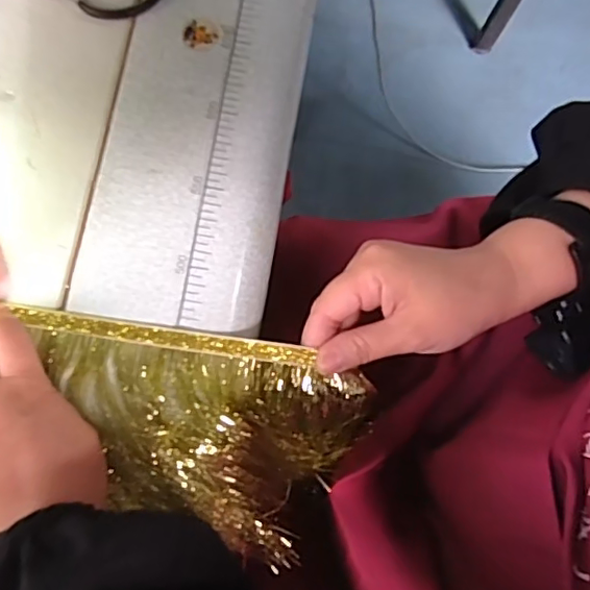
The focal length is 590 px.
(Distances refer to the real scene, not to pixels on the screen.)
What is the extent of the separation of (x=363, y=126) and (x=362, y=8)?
0.251 m

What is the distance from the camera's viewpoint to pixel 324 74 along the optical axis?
1148 millimetres

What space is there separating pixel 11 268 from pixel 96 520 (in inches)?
6.56

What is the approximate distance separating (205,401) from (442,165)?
0.891 metres

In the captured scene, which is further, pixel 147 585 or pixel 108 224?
pixel 108 224

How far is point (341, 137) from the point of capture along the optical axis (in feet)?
3.581

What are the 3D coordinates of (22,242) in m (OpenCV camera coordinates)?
(-0.160, -0.031, 0.332)

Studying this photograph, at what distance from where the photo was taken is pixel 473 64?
1170mm

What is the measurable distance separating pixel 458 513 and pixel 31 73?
396 mm

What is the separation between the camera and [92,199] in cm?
34.0

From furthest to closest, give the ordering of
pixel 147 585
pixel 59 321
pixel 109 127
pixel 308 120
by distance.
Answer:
pixel 308 120
pixel 109 127
pixel 59 321
pixel 147 585

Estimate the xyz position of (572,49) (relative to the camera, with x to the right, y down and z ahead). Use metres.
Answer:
(0.537, -0.479, 1.198)

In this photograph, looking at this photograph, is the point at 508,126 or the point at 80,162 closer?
the point at 80,162

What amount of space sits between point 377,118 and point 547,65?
373 mm

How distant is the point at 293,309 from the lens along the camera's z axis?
0.472m

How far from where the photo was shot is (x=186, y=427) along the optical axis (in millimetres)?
314

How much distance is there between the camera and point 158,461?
303mm

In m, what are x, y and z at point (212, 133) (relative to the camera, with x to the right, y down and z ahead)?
(-0.052, -0.099, 0.357)

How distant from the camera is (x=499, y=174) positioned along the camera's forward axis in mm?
1106

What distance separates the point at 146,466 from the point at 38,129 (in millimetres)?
212

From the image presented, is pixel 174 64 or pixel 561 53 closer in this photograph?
pixel 174 64

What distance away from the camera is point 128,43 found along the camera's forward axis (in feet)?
1.192

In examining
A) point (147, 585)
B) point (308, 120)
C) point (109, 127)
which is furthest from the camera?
point (308, 120)
